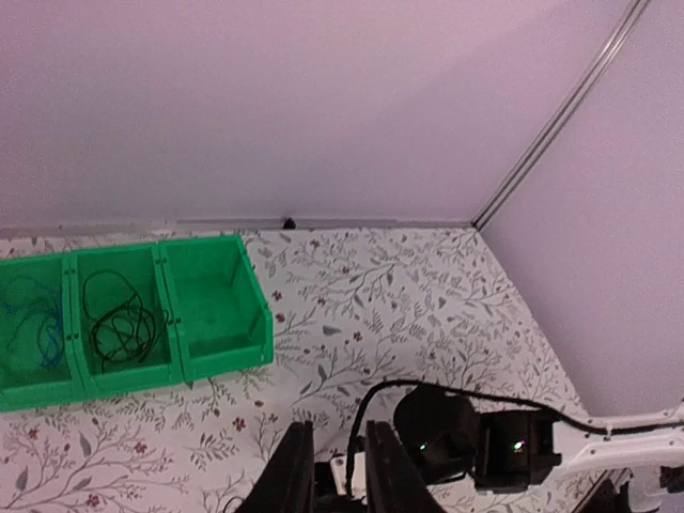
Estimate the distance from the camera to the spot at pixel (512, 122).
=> The depth is 0.70 metres.
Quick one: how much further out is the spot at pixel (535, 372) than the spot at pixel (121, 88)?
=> Looks like 0.29 metres.
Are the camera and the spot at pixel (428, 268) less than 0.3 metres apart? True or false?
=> False
